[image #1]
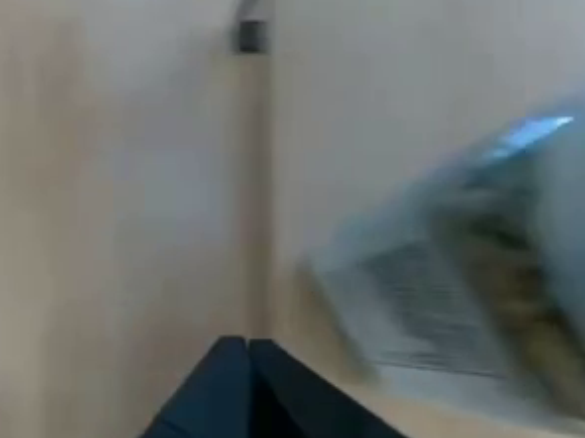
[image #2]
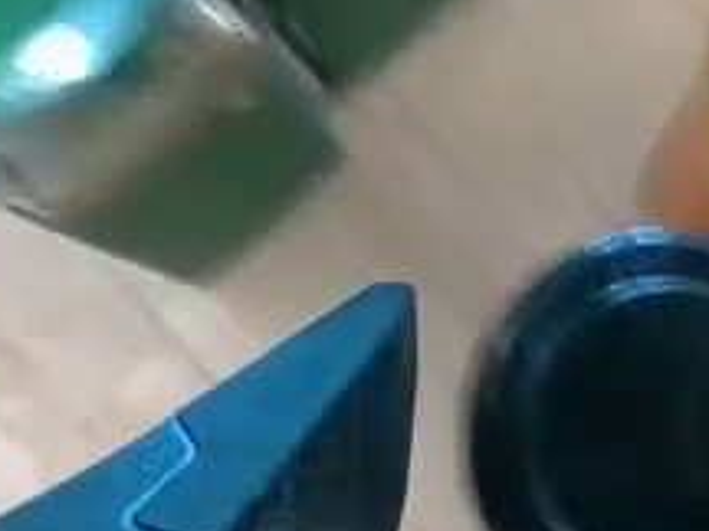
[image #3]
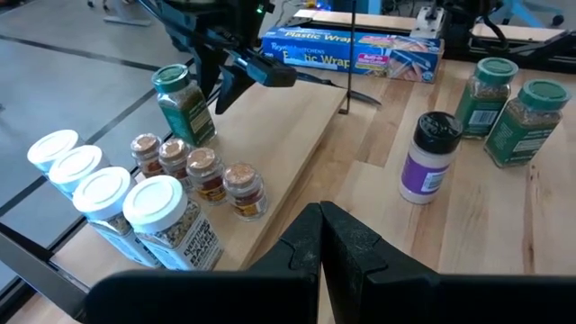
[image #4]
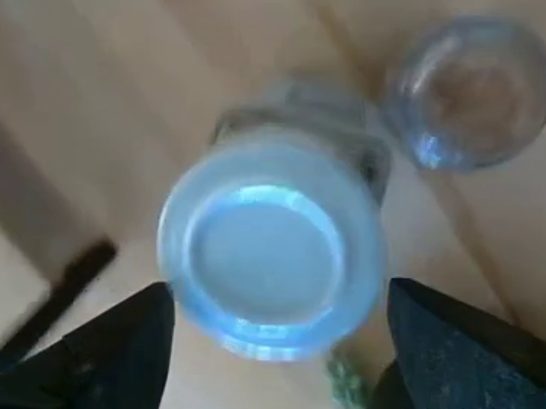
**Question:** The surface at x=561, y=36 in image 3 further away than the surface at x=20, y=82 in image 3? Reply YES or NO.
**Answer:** NO.

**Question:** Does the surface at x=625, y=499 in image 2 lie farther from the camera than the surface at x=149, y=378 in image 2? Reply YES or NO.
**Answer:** NO.

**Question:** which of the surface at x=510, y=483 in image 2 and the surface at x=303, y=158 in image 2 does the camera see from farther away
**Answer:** The surface at x=303, y=158 in image 2.

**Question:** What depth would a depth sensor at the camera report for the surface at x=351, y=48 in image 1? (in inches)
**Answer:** 7.0 inches.

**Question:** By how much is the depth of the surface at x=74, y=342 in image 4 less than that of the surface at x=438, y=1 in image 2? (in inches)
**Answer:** 5.8 inches.

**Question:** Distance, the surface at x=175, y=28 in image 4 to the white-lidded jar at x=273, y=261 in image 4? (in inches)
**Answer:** 5.0 inches.

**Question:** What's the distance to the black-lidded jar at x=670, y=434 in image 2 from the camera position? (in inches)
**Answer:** 4.3 inches.

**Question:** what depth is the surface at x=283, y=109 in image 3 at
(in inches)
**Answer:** 17.8 inches.

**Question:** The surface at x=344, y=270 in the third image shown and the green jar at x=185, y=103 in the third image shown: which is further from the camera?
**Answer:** The green jar at x=185, y=103 in the third image shown.

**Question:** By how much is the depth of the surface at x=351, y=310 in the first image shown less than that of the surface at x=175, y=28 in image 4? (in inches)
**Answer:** 1.6 inches.

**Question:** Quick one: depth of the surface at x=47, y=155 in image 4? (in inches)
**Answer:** 8.4 inches.

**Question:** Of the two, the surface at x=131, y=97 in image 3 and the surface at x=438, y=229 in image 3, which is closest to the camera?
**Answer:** The surface at x=438, y=229 in image 3.

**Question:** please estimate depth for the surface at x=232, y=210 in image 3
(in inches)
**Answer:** 13.1 inches.

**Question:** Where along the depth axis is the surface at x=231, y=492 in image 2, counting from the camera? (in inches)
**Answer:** 2.7 inches.

